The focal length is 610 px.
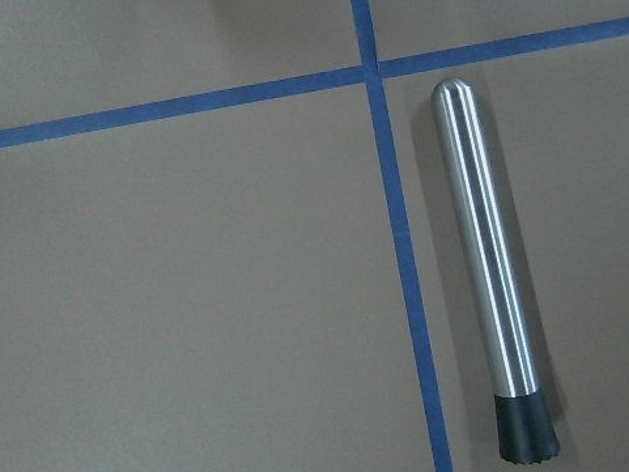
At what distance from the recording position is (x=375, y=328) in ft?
1.135

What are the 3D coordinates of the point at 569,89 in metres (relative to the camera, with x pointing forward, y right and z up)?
(0.333, 0.144, 0.083)

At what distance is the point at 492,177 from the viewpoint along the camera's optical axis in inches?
12.80

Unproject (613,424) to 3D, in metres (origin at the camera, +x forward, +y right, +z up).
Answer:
(0.341, 0.170, -0.107)

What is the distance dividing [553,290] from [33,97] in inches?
12.35

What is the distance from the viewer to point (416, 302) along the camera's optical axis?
34.4 centimetres

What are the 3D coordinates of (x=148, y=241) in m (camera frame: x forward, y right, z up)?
(0.350, -0.094, -0.003)

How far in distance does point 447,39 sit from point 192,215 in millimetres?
175

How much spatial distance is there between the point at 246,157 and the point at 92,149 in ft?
0.285

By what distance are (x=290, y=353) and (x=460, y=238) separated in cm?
11.5

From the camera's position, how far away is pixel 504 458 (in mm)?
333

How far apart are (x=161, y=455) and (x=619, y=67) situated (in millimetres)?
340

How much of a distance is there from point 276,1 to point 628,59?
202 millimetres

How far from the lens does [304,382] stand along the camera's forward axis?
349 mm

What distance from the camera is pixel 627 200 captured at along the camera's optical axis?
13.18 inches

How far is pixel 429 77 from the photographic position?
0.337 metres

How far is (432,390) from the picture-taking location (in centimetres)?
34.6

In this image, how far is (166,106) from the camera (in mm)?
346
